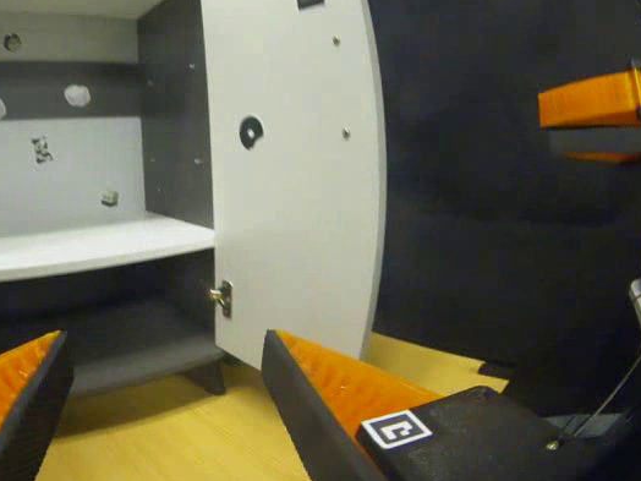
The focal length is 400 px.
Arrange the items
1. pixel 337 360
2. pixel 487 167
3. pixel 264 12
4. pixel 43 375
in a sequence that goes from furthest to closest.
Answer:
pixel 487 167 > pixel 264 12 > pixel 337 360 > pixel 43 375

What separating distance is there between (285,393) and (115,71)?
710mm

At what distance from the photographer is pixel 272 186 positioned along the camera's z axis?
431 mm

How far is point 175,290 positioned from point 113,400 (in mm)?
257

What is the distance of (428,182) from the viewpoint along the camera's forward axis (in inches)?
42.42

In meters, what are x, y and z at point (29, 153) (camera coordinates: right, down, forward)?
(-0.476, -0.154, 0.501)

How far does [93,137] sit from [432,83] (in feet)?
3.112

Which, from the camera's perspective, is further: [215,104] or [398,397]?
[215,104]

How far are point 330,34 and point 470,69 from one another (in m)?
1.029

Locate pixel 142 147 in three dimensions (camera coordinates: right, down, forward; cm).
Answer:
(-33.2, -19.8, 66.0)

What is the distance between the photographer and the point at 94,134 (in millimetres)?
585

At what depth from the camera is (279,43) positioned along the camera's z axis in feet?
1.212

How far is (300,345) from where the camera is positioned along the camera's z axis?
0.147m

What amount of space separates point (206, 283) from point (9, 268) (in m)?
0.299

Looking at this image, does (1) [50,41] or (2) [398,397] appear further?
(1) [50,41]

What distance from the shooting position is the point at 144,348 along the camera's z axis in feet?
1.784

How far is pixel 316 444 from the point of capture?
0.326ft

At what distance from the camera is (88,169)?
59.4 cm

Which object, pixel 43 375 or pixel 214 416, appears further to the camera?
pixel 214 416

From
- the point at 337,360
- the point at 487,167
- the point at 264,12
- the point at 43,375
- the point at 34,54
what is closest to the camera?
the point at 43,375

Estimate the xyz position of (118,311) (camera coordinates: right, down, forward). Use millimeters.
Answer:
(-355, 162, 642)

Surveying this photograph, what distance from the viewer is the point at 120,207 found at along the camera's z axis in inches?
26.06

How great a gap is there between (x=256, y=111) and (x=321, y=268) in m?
0.211
